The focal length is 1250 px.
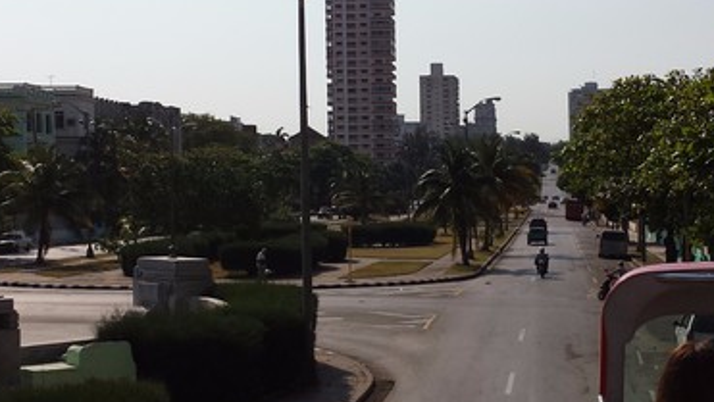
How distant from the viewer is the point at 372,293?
4653 cm

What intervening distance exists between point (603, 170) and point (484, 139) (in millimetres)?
14956

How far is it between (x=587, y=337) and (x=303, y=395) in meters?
12.0

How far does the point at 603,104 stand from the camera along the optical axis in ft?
193

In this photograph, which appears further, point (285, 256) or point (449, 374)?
point (285, 256)

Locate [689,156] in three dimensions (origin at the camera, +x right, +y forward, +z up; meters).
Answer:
(4.34, 16.28, 0.58)

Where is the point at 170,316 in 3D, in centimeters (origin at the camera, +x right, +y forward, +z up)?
(-312, 2111, -193)

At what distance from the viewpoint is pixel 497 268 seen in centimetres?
6162

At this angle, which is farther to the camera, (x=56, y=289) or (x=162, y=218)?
(x=162, y=218)

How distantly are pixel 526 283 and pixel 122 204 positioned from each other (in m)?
31.3

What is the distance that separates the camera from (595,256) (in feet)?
230

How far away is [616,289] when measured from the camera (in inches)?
207

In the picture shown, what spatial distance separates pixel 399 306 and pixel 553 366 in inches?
549

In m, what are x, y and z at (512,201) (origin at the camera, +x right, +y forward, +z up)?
(9.34, 74.96, 0.01)

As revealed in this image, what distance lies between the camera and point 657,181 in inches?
1303

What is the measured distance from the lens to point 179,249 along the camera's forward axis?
5762 centimetres

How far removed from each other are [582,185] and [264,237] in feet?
61.2

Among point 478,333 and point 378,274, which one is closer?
point 478,333

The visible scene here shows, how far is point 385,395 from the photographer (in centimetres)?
2392

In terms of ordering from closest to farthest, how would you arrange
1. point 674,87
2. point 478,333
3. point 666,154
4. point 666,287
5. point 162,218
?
point 666,287
point 666,154
point 478,333
point 674,87
point 162,218

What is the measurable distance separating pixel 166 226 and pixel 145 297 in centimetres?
3657

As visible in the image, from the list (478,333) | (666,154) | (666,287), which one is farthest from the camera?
(478,333)

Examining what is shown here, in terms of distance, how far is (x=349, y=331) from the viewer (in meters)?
34.0
